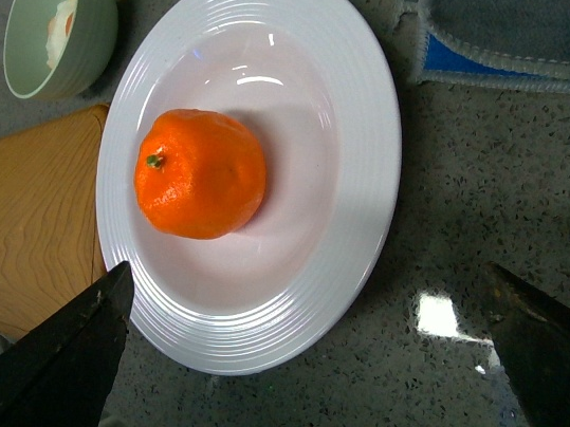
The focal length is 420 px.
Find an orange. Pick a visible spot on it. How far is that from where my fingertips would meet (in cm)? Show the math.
Where the fingertips would meet: at (295, 272), depth ≈ 10.0 cm
Orange: at (200, 179), depth ≈ 20.1 cm
Ahead = object depth − fingertip depth = 20.1 − 10.0 = 10.1 cm
Right of the fingertips ≈ -3.8 cm
Down from the fingertips ≈ -2.2 cm
Total distance = √(ahead² + right² + down²) = √(10.1² + (-3.8)² + (-2.2)²) = 11.0 cm
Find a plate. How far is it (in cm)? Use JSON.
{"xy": [263, 47], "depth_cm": 23.7}
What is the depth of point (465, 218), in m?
0.178
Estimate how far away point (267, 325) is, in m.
0.198
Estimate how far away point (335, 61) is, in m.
0.193
